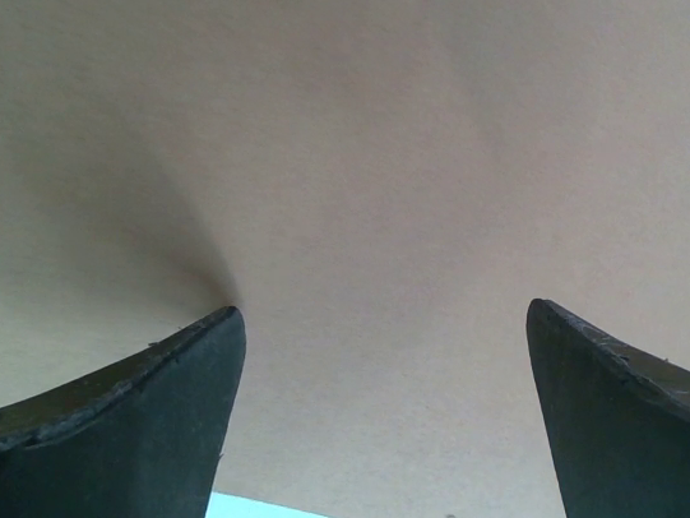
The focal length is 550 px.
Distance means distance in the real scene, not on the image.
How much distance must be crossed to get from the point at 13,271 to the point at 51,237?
11mm

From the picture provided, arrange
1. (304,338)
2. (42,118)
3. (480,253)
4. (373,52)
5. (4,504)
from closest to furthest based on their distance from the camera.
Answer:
(4,504)
(42,118)
(373,52)
(304,338)
(480,253)

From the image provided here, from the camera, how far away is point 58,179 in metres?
0.123

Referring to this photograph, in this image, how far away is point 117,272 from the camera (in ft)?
0.459

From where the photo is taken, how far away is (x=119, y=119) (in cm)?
12.4

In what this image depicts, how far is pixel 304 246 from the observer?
0.163 metres

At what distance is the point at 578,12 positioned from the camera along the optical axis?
0.578 ft

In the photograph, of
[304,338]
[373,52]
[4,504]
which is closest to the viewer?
[4,504]

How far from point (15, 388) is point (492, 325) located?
6.47 inches

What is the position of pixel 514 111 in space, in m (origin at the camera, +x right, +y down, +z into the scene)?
(0.057, -0.050, 0.180)

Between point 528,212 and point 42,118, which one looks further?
point 528,212

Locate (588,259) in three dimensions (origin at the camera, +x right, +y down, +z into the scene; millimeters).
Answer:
(107, 0, 233)

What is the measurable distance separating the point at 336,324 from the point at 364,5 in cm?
9.8

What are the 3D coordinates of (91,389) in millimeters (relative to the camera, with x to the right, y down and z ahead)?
(-40, 21, 91)

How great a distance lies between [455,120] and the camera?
0.170 meters

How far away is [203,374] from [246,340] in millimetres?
44

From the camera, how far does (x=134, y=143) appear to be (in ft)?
0.419

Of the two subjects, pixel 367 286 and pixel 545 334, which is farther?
pixel 367 286

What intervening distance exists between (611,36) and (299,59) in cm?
12.2

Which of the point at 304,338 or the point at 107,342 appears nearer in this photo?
the point at 107,342

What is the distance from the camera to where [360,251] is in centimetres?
17.4

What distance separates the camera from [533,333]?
0.139 metres
